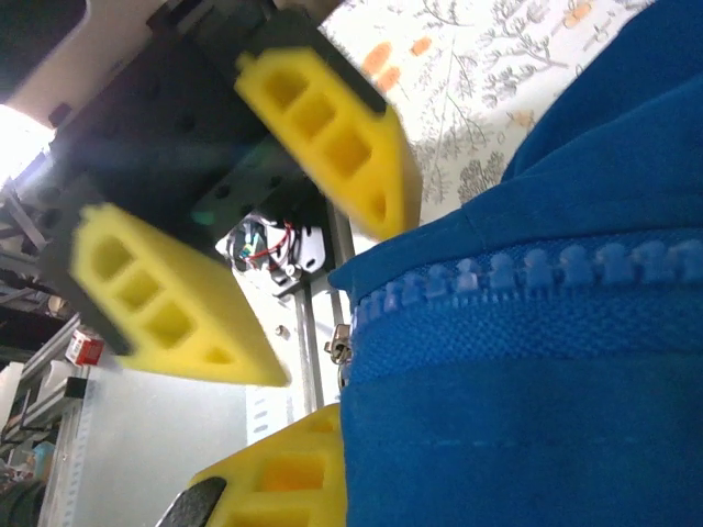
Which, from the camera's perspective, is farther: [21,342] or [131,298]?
[21,342]

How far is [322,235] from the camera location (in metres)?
0.360

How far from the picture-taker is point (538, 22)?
0.957 ft

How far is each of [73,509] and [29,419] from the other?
0.247 m

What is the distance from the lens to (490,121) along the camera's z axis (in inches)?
11.46

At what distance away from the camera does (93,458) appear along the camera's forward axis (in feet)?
1.740

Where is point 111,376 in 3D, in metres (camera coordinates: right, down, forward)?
(-0.332, 0.154, 0.579)

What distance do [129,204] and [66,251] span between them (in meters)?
0.025

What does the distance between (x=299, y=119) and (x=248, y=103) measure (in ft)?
0.111

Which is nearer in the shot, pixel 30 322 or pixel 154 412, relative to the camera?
pixel 154 412

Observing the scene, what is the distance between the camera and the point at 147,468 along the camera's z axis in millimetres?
436

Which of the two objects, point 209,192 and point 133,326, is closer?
point 133,326

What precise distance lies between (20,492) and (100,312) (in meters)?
0.826

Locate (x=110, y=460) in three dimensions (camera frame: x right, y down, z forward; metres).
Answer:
(-0.287, 0.232, 0.498)

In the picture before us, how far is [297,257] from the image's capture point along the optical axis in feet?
1.217

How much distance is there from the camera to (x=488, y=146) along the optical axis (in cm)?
28.5

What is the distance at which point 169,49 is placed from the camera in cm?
11.8
